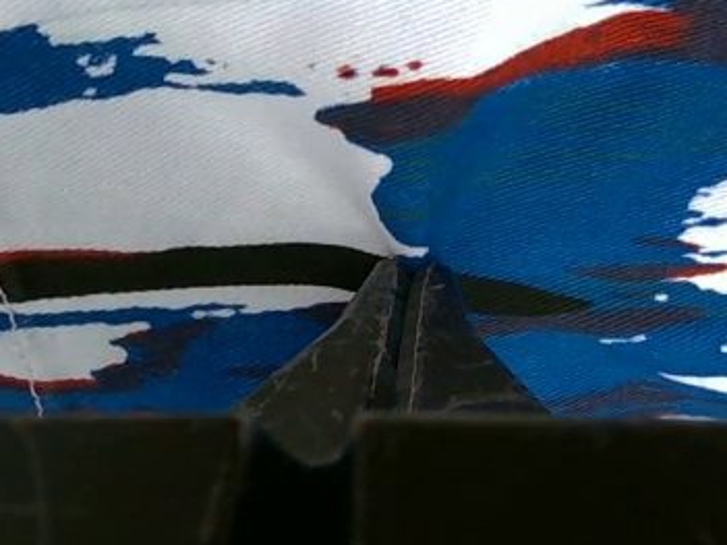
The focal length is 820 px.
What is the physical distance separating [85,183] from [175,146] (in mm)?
18

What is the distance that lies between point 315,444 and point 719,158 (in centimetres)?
9.6

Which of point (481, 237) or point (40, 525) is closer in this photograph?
point (40, 525)

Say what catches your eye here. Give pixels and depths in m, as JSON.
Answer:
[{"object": "fabric", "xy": [628, 146], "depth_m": 0.133}]

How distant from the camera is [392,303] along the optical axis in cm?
12.3

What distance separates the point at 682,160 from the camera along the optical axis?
0.134 m

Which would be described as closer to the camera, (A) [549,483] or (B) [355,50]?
(A) [549,483]

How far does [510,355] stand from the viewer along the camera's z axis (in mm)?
161

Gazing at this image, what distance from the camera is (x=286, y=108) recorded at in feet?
0.439

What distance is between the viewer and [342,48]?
12.6 centimetres

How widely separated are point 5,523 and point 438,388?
2.31 inches

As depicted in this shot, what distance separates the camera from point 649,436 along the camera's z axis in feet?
0.111

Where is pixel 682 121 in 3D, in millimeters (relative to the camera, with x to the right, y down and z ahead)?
(53, -25, 130)

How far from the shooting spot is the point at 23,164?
0.475 ft

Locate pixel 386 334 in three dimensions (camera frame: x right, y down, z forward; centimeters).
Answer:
(0.3, 0.8, 10.8)

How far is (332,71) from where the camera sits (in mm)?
128

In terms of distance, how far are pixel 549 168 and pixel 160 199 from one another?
68 mm

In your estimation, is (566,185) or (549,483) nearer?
(549,483)
